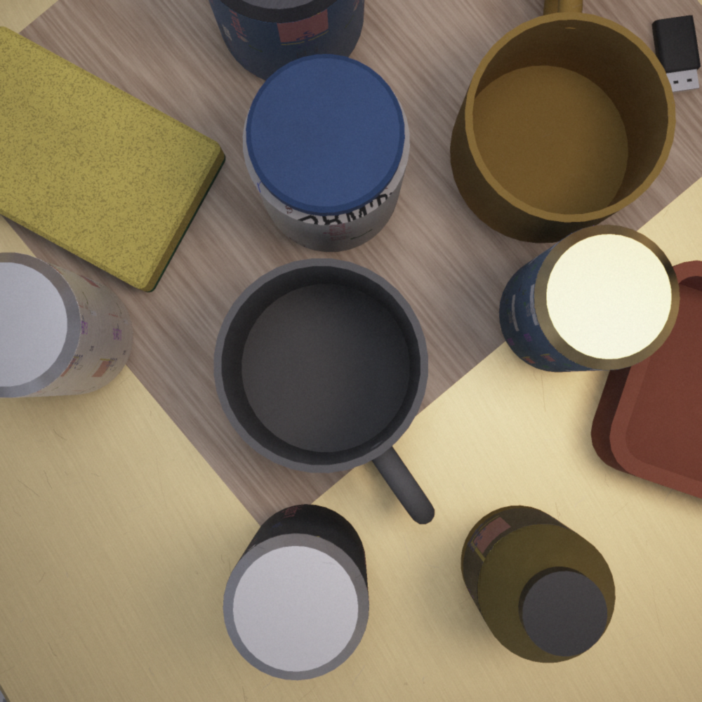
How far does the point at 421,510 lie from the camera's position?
1.865 ft

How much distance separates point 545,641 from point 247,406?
0.185 metres

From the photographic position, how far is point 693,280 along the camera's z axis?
626 millimetres

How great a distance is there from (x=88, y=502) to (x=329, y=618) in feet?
0.581

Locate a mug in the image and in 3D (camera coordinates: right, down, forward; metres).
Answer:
(325,372), at (-0.012, 0.010, 0.649)

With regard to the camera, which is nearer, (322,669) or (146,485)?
(322,669)

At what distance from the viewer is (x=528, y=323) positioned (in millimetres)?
550

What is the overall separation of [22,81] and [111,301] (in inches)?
4.15

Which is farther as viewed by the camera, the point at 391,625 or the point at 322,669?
the point at 391,625

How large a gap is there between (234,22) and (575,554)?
9.56 inches

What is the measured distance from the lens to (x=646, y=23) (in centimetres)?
65.7

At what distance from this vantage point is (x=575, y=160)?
2.137ft

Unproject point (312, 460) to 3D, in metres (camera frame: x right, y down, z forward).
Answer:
(-0.015, 0.044, 0.575)

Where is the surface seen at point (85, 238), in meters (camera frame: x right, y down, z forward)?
(-0.115, -0.049, 0.624)

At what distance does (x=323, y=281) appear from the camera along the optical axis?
0.636m

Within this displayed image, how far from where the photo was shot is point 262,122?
0.516 m

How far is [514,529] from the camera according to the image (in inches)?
22.33

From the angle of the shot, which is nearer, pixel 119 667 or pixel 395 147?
pixel 395 147
